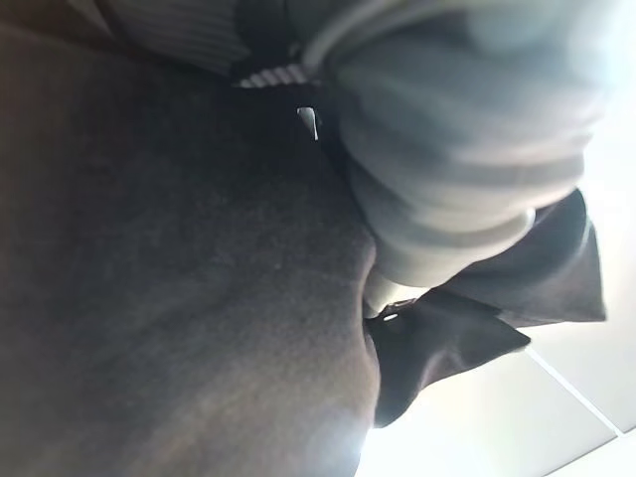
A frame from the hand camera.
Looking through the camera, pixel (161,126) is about 6.8 cm away.
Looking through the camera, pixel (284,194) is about 7.8 cm away.
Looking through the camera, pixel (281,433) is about 7.1 cm away.
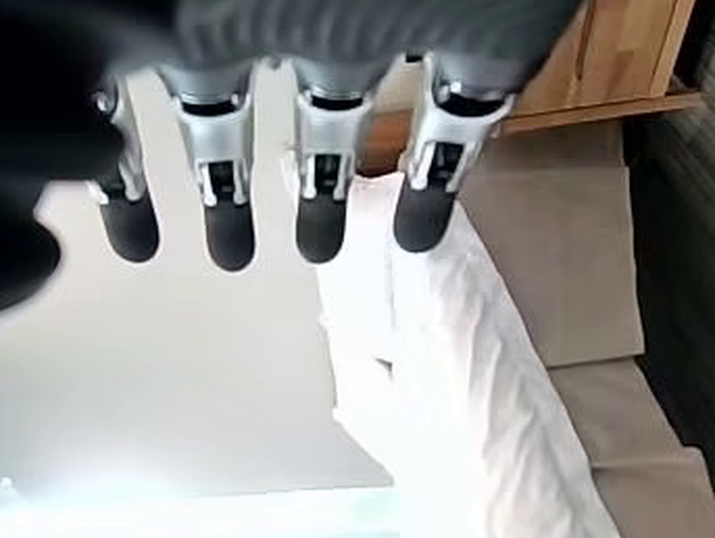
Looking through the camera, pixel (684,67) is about 160.7 cm away.
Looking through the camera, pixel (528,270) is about 123.9 cm away.
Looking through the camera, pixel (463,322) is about 118.7 cm away.
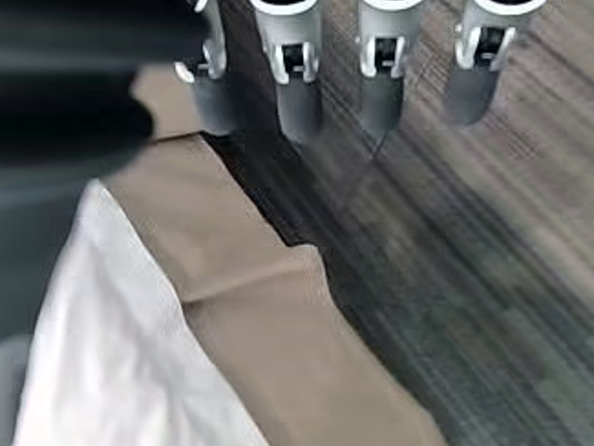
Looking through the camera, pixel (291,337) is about 56.5 cm away.
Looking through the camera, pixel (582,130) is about 62.8 cm away.
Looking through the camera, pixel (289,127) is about 19.1 cm away.
